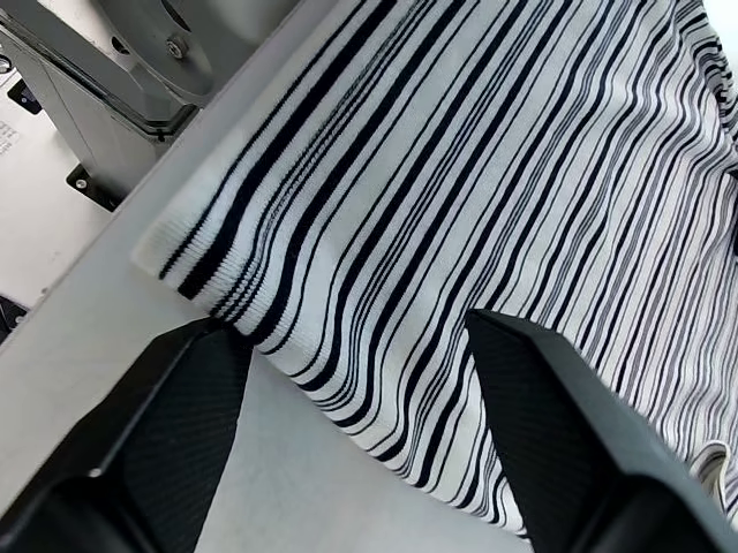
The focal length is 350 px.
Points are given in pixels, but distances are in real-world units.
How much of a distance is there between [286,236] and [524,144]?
11.0 cm

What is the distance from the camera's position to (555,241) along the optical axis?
0.152m

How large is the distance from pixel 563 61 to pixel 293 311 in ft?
0.535

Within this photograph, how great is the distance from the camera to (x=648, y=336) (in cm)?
18.3

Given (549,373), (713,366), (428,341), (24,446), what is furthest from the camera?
(713,366)

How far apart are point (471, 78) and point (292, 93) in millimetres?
71

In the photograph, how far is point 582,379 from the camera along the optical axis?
0.200 ft

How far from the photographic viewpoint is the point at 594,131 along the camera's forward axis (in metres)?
0.163

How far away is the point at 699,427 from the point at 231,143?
0.278 m

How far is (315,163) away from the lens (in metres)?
0.098

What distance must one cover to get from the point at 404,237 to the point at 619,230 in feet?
0.416

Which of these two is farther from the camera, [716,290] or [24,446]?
[716,290]

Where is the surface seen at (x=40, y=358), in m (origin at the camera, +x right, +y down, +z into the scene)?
(-0.079, 0.015, 0.084)

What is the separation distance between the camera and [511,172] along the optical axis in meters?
0.140

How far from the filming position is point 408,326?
0.119 m

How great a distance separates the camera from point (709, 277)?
20.6cm

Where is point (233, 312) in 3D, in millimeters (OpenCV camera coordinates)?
(-30, 3, 81)

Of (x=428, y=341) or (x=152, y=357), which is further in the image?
(x=428, y=341)

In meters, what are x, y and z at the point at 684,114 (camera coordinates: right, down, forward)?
(0.170, -0.098, 0.184)

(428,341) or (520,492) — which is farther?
(428,341)

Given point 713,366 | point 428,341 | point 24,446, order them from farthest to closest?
point 713,366
point 428,341
point 24,446

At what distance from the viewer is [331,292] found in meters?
0.100

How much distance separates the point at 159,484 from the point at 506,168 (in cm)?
14.6
